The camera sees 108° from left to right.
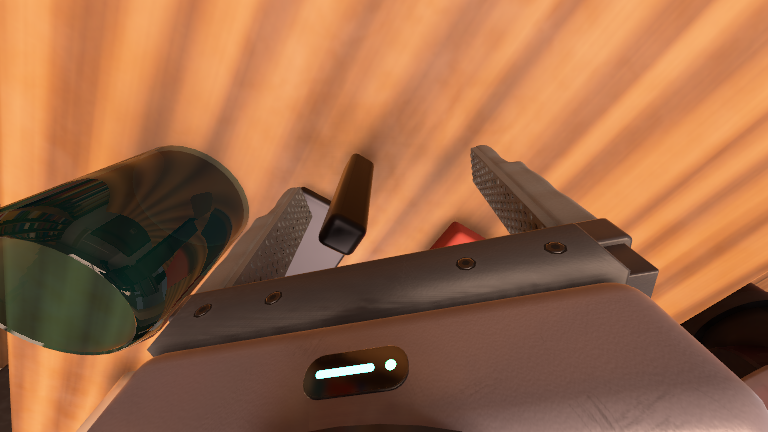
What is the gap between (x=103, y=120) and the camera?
0.649 feet

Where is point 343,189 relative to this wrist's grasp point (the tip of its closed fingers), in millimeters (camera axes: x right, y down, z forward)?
(-22, 7, -43)

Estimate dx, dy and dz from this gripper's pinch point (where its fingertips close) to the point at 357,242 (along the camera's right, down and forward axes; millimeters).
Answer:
(-13, 32, -61)

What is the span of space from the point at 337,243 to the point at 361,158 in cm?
8.6

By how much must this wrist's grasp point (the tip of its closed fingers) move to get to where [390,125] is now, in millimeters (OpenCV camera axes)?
(3, -43, 14)

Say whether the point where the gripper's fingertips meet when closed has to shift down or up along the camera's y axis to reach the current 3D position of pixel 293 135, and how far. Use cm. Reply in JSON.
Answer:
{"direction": "up", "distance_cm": 3.7}

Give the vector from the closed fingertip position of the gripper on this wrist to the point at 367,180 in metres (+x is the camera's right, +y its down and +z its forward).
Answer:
(-0.011, 0.000, -0.018)

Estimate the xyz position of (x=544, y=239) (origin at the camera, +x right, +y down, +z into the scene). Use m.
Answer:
(0.039, 0.006, 0.069)

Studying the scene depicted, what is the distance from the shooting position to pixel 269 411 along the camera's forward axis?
4.7 centimetres

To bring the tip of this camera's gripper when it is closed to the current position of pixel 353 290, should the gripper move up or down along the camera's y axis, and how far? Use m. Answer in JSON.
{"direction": "down", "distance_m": 0.039}

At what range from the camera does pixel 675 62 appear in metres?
0.18

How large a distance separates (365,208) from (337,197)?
1.4cm

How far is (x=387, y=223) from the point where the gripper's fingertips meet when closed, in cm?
5.9

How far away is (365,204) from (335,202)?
0.02 metres

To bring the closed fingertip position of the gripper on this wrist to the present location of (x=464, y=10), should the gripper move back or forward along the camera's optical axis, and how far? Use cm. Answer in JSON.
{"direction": "back", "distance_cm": 1.9}

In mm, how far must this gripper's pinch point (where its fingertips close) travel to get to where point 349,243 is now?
72

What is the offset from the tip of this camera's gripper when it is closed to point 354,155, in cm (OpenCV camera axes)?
(-2.2, -2.1, 0.8)

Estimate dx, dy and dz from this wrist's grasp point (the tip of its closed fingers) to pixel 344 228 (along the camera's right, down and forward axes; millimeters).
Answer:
(-18, 26, -65)

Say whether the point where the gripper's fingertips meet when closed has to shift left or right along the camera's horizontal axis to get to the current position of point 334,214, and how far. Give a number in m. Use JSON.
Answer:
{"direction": "left", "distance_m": 0.023}

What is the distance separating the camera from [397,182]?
0.719 feet
